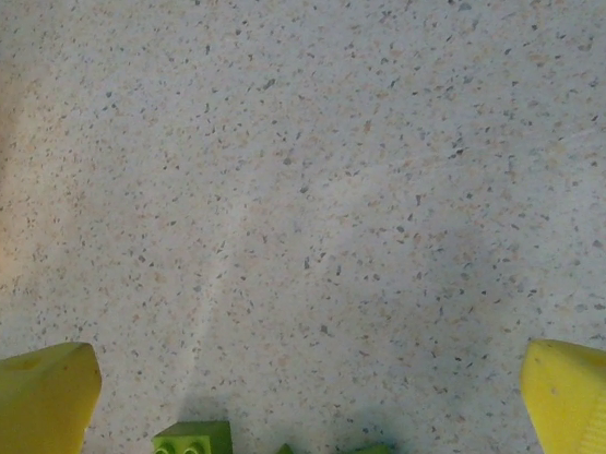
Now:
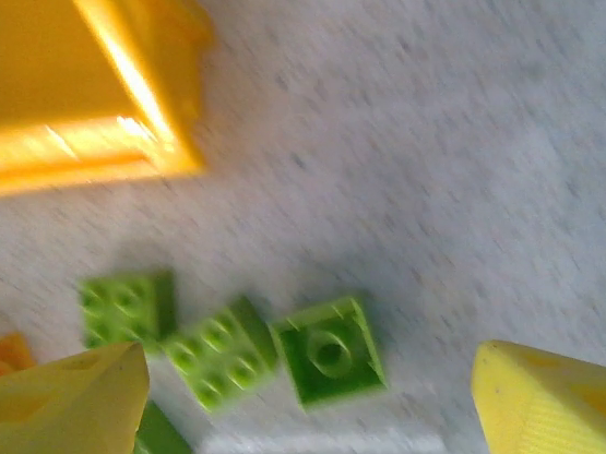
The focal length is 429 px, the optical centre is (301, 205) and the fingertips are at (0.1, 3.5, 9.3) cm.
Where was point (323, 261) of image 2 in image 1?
[351, 415]
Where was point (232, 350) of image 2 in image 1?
out of view
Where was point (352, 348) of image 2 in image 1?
out of view
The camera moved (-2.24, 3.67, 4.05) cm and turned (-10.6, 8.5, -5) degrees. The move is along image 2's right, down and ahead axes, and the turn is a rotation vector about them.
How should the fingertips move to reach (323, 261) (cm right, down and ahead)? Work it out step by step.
Same point in image 1: (351, 415)
Lens distortion: small
With the camera's turn undone = (351, 415) rotated by (10.6, -8.5, 5) degrees = (272, 324)
Disparity in y = 324 − 261 = 63 px
Pixels from centre = 324 − 205 = 119 px
Depth = (focal length × move down − pixels from centre × move ahead) ÷ disparity = (429 × 3.67 − 119 × 4.05) ÷ 63 = (1574.43 − 481.95) ÷ 63 = 1092.48 ÷ 63 = 17.3 cm
Right of the camera = (x − centre x) × depth ÷ focal length = (323 − 301) × 17.3 ÷ 429 = 0.9 cm
Down from the camera = (y − centre y) × depth ÷ focal length = (261 − 205) × 17.3 ÷ 429 = 2.3 cm
Offset = (right, down, depth) − fingertips = (0.9, 2.3, 17.3) − (0.1, 3.5, 9.3) = (0.8, -1.2, 8.0) cm
Is that point where the fingertips would close? no
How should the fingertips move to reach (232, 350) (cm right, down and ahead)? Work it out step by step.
Same point in image 1: out of view, so can't triangulate
Depth ≈ 15.4 cm
Right of the camera = (x − centre x) × depth ÷ focal length = (232 − 301) × 15.4 ÷ 429 = -2.5 cm
Down from the camera = (y − centre y) × depth ÷ focal length = (350 − 205) × 15.4 ÷ 429 = 5.2 cm
Offset = (right, down, depth) − fingertips = (-2.5, 5.2, 15.4) − (0.1, 3.5, 9.3) = (-2.6, 1.7, 6.1) cm
Is that point where the fingertips would close? no
